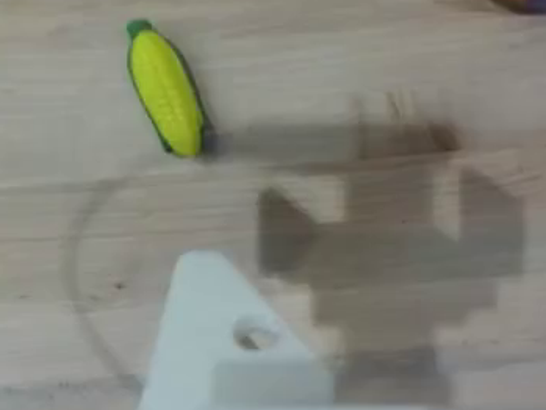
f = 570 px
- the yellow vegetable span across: 36 millimetres
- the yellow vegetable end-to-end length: 102 millimetres
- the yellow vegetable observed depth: 377 millimetres
